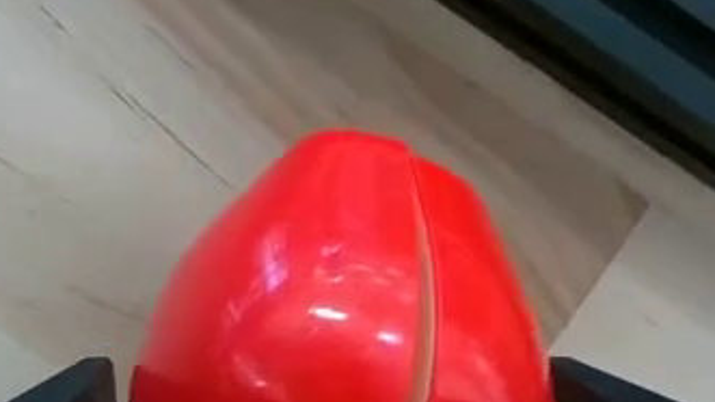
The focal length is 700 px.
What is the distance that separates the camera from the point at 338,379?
8.5 cm

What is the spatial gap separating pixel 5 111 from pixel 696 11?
12.1 centimetres

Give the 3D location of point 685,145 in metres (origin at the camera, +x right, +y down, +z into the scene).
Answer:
(0.060, -0.010, 0.138)

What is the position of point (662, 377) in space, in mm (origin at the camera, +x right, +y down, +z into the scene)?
(58, 34, 139)

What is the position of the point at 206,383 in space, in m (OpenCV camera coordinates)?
(-0.019, 0.023, 0.087)

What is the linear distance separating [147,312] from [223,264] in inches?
1.62

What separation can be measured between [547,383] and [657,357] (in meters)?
0.05

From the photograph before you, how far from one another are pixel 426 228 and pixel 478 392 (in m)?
0.02

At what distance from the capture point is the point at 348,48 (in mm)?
135

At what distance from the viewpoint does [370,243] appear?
96 mm

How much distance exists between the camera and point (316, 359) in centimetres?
8.6

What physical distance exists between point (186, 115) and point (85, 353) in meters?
0.05

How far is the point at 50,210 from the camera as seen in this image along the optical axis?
127 mm

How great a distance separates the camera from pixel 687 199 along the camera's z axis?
142mm

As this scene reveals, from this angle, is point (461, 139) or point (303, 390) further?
point (461, 139)

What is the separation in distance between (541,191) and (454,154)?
0.059 ft

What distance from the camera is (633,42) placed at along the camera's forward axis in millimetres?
124

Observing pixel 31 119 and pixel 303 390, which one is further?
pixel 31 119

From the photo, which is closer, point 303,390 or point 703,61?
point 303,390

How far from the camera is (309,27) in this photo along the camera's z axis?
134mm

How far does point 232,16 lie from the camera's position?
0.13 m
